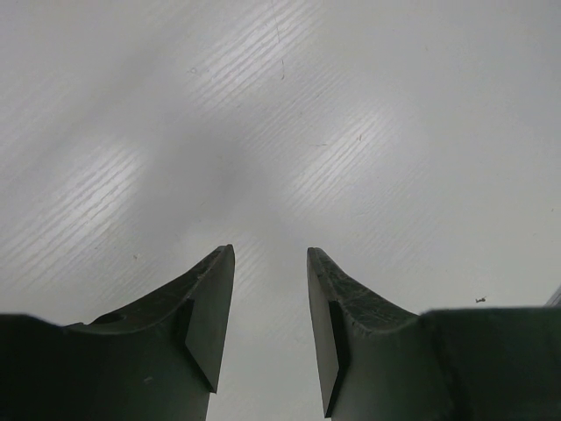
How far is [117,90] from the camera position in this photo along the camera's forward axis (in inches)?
7.63

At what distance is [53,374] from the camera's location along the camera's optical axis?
38 millimetres

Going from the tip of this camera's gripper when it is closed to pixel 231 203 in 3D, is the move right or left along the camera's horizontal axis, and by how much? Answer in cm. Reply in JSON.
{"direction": "left", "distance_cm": 2.8}

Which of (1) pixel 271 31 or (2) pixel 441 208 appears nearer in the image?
(1) pixel 271 31

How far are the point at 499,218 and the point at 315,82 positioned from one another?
213 mm

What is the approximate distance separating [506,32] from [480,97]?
0.186 feet

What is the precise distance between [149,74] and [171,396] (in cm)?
18.2

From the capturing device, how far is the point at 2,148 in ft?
0.593

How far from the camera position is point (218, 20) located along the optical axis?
20.5 cm

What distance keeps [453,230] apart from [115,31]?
28.6 cm

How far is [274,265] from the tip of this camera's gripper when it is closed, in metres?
0.096

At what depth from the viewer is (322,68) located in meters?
0.231

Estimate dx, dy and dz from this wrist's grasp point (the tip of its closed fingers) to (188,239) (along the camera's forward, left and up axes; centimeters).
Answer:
(7.1, 5.5, 0.1)

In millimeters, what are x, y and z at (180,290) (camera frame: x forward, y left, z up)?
(94, 28, -21)

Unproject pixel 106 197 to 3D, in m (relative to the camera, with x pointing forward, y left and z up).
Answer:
(0.201, 0.104, 0.010)

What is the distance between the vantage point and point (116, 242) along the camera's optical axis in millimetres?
207

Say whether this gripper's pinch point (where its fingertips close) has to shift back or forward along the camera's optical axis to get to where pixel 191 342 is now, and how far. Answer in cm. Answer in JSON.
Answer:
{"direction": "back", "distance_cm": 6.9}

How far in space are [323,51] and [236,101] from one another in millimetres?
70

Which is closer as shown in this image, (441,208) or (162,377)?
(162,377)

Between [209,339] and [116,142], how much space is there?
0.147 metres

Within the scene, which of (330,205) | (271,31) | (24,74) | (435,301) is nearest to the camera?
(24,74)

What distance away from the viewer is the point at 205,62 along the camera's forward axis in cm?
20.7

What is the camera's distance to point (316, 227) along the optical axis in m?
0.249

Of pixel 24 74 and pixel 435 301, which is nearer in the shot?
pixel 24 74

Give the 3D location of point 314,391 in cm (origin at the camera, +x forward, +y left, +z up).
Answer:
(27.3, -2.5, -14.1)

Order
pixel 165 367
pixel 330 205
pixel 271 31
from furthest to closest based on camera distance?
pixel 330 205, pixel 271 31, pixel 165 367

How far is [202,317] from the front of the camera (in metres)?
0.092
